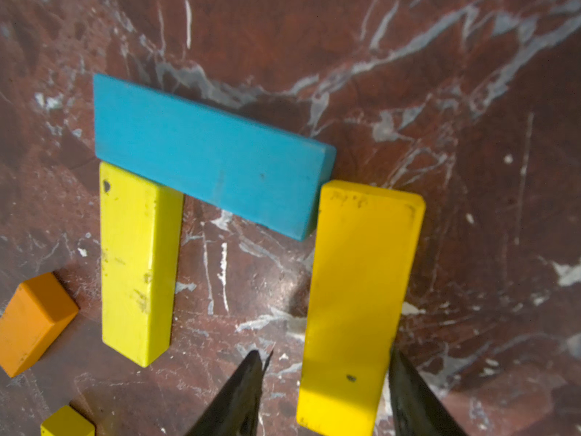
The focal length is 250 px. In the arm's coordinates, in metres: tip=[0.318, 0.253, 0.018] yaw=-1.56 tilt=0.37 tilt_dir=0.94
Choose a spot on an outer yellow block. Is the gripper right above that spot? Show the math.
Outer yellow block: pixel (369, 224)
Spot straight below the gripper: (324, 361)
Offset right in the picture ≈ 0.016 m
Offset up in the picture ≈ 0.054 m
Picture right, in the arm's axes = (cos(yaw), sin(yaw)) = (cos(-1.56), sin(-1.56)) = (0.011, -1.000)
Picture up, in the arm's axes = (-sin(yaw), cos(yaw)) = (1.000, 0.011)
Move = offset right * picture right + offset up * picture up = 0.016 * (0.011, -1.000) + 0.054 * (1.000, 0.011) = (0.054, -0.015) m
Goal = tip + move = (0.318, 0.253) + (0.054, -0.015) = (0.372, 0.238) m
Distance to move = sqrt(0.054^2 + (-0.015)^2) = 0.056 m
Lined up (within 0.02 m)? 0.056 >= 0.02, so no
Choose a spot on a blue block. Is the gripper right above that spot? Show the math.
Blue block: pixel (255, 169)
Spot straight below the gripper: (324, 361)
Offset right in the picture ≈ -0.021 m
Offset up in the picture ≈ 0.068 m
Picture right, in the arm's axes = (cos(yaw), sin(yaw)) = (cos(-1.56), sin(-1.56)) = (0.011, -1.000)
Picture up, in the arm's axes = (-sin(yaw), cos(yaw)) = (1.000, 0.011)
Move = offset right * picture right + offset up * picture up = -0.021 * (0.011, -1.000) + 0.068 * (1.000, 0.011) = (0.068, 0.022) m
Goal = tip + move = (0.318, 0.253) + (0.068, 0.022) = (0.386, 0.275) m
Distance to move = sqrt(0.068^2 + 0.022^2) = 0.071 m
Lined up (within 0.02 m)? 0.071 >= 0.02, so no
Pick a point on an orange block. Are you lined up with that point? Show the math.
Orange block: pixel (41, 309)
Spot straight below the gripper: (324, 361)
Offset right in the picture ≈ -0.164 m
Offset up in the picture ≈ -0.007 m (measured in the arm's xy plane; from this camera angle, the point appears above the landing spot)
Picture right, in the arm's axes = (cos(yaw), sin(yaw)) = (cos(-1.56), sin(-1.56)) = (0.011, -1.000)
Picture up, in the arm's axes = (-sin(yaw), cos(yaw)) = (1.000, 0.011)
Move = offset right * picture right + offset up * picture up = -0.164 * (0.011, -1.000) + (-0.007) * (1.000, 0.011) = (-0.009, 0.164) m
Goal = tip + move = (0.318, 0.253) + (-0.009, 0.164) = (0.309, 0.417) m
Distance to move = sqrt((-0.009)^2 + 0.164^2) = 0.164 m
Lined up (within 0.02 m)? 0.164 >= 0.02, so no
